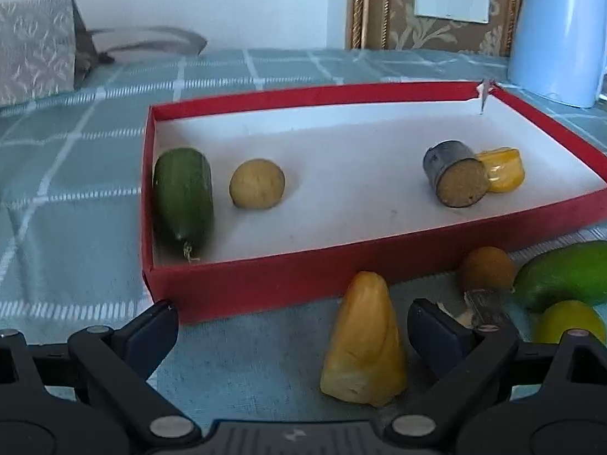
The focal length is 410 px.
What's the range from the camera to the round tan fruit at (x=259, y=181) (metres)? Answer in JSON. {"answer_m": 0.227}
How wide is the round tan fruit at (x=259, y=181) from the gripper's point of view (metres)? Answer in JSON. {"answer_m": 0.031}
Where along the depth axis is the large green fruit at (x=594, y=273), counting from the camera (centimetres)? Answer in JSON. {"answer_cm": 16.0}
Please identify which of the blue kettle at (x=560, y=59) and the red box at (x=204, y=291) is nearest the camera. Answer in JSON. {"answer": "red box"}
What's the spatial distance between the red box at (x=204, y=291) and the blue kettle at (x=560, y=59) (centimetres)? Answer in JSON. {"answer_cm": 56.5}
